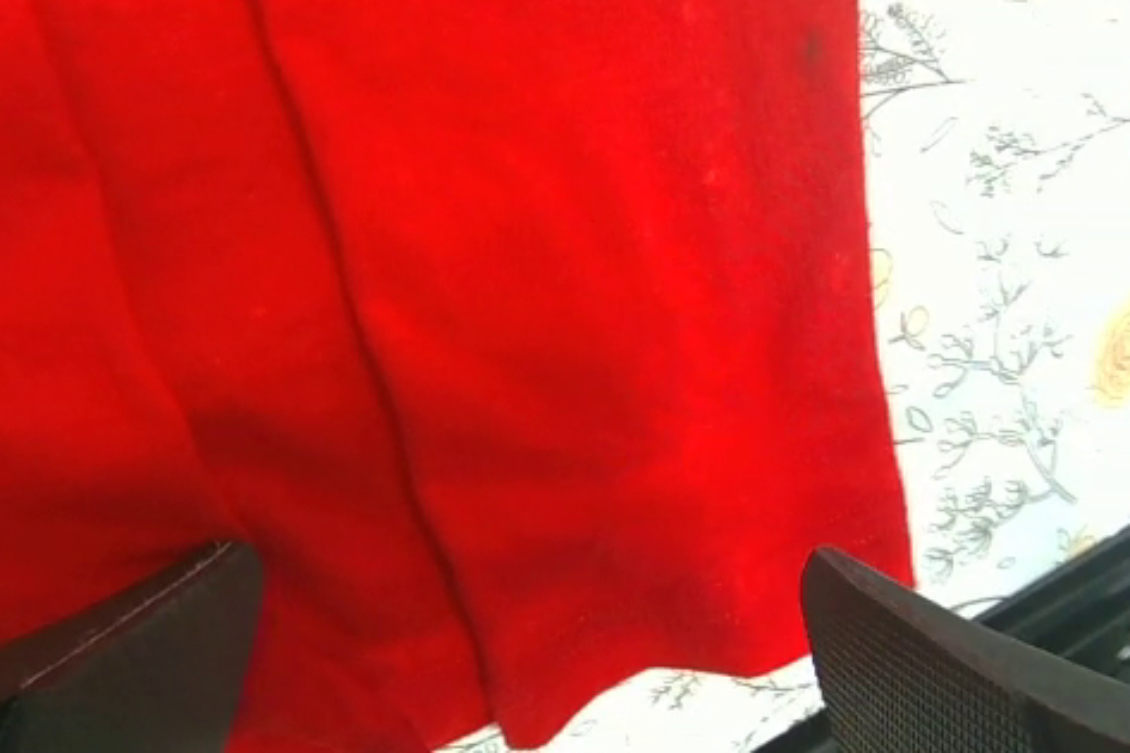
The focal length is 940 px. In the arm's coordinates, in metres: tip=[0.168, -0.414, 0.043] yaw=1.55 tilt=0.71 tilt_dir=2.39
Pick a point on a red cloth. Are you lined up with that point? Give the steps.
Red cloth: pixel (388, 230)
Where the gripper would land if lowered straight down: (466, 522)
Gap right in the image ≈ -0.013 m
Gap up in the image ≈ 0.051 m
Image right, in the arm's axes = (cos(yaw), sin(yaw)) = (cos(1.55), sin(1.55)) = (0.021, 1.000)
Image up, in the arm's axes = (-sin(yaw), cos(yaw)) = (-1.000, 0.021)
Move = gap right × image right + gap up × image up = -0.013 × (0.021, 1.000) + 0.051 × (-1.000, 0.021) = (-0.051, -0.012) m
Goal = tip + move = (0.168, -0.414) + (-0.051, -0.012) = (0.117, -0.426) m
Length of the move = √((-0.051)² + (-0.012)²) = 0.052 m
Lined up (within 0.02 m)? 0.052 ≥ 0.02, so no
